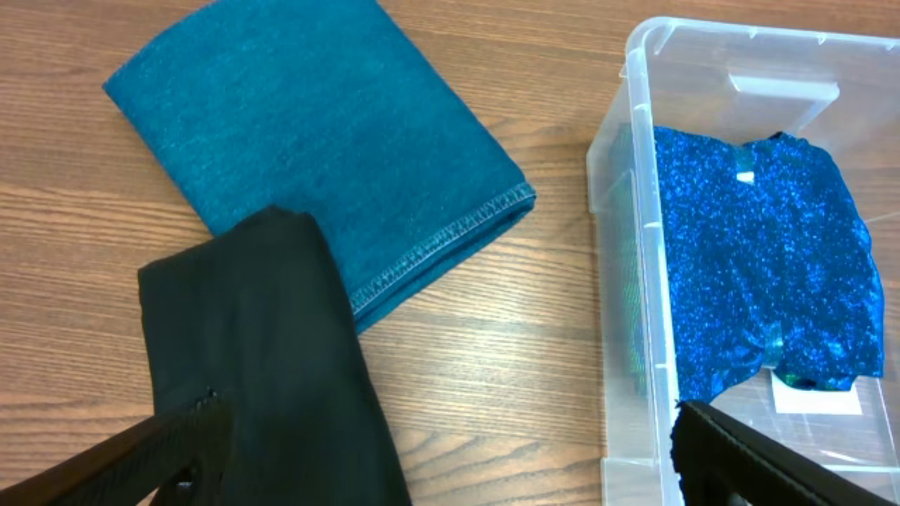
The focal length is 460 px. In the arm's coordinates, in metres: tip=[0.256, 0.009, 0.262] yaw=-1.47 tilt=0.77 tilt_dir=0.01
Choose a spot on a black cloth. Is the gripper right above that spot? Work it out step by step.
Black cloth: pixel (248, 316)
Where the gripper would land: (419, 402)
Error right in the picture ~ -0.112 m
Error up in the picture ~ 0.053 m
Picture right, in the arm's axes = (cos(yaw), sin(yaw)) = (cos(-1.47), sin(-1.47)) = (0.101, -0.995)
Picture up, in the arm's axes = (-sin(yaw), cos(yaw)) = (0.995, 0.101)
Move = error right * picture right + error up * picture up = -0.112 * (0.101, -0.995) + 0.053 * (0.995, 0.101) = (0.041, 0.117) m
New position = tip + move = (0.256, 0.009) + (0.041, 0.117) = (0.297, 0.126) m
Length of the move = sqrt(0.041**2 + 0.117**2) = 0.124 m
Lined up (within 0.02 m)? 0.124 >= 0.02, so no
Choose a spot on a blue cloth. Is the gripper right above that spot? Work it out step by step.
Blue cloth: pixel (296, 113)
Where the gripper would land: (419, 402)
Error right in the picture ~ -0.105 m
Error up in the picture ~ 0.218 m
Picture right, in the arm's axes = (cos(yaw), sin(yaw)) = (cos(-1.47), sin(-1.47)) = (0.101, -0.995)
Picture up, in the arm's axes = (-sin(yaw), cos(yaw)) = (0.995, 0.101)
Move = error right * picture right + error up * picture up = -0.105 * (0.101, -0.995) + 0.218 * (0.995, 0.101) = (0.206, 0.126) m
New position = tip + move = (0.256, 0.009) + (0.206, 0.126) = (0.462, 0.135) m
Length of the move = sqrt(0.206**2 + 0.126**2) = 0.241 m
Lined up (within 0.02 m)? 0.241 >= 0.02, so no
